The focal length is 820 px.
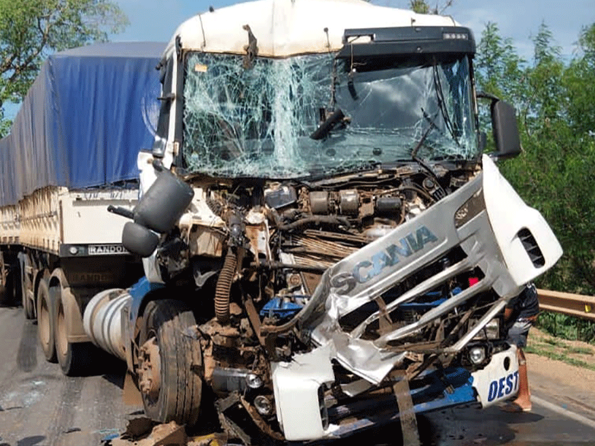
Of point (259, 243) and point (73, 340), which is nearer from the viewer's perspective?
point (259, 243)

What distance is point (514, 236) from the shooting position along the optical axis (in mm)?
4575

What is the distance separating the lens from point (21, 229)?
41.2ft

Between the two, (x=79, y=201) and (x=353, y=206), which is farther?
(x=79, y=201)

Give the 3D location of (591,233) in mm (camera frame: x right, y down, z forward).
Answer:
(4646, 169, 12961)

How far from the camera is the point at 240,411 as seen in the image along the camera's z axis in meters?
5.53

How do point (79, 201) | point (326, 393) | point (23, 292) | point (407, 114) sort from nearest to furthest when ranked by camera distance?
point (326, 393) → point (407, 114) → point (79, 201) → point (23, 292)

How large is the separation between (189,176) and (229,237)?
75 centimetres

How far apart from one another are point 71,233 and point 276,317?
423 centimetres

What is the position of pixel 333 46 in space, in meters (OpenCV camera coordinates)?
(0.26, -1.27, 5.90)

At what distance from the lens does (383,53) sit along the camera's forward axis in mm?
5797

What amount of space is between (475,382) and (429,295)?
623mm

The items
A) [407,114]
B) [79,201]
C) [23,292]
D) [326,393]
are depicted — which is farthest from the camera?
[23,292]

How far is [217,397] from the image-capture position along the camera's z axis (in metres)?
5.93

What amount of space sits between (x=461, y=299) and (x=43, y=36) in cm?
3030

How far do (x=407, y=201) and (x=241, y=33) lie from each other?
69.0 inches

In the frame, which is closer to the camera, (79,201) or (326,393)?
(326,393)

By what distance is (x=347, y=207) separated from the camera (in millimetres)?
5241

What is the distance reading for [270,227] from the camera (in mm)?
5159

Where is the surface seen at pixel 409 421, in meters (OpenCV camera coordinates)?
(0.69, 1.23, 5.07)

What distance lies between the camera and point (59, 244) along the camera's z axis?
28.5ft

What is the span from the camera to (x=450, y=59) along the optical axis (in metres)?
5.98

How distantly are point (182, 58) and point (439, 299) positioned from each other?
8.18 ft
